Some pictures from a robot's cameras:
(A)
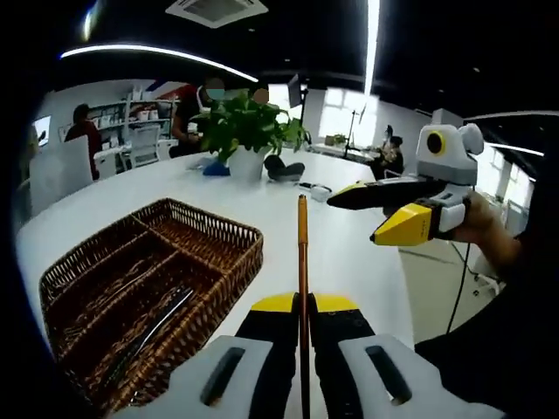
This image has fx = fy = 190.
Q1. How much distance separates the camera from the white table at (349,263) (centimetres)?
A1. 31.1 cm

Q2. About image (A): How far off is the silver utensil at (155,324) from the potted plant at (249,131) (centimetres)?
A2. 55.3 cm

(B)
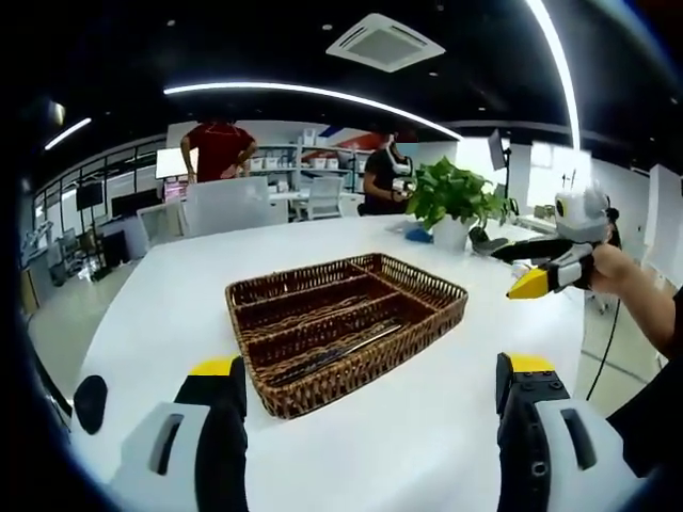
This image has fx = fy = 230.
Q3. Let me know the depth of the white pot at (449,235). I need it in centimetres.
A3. 74.1 cm

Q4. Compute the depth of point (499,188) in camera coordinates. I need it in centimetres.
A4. 171.5 cm

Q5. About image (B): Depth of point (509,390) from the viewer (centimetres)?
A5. 6.6 cm

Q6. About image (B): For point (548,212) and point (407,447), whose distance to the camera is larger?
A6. Point (548,212)

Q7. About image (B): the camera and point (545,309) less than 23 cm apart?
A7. No

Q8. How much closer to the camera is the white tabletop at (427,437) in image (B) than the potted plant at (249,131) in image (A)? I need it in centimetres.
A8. 36.2 cm

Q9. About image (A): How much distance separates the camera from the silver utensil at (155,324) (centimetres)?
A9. 13.4 cm

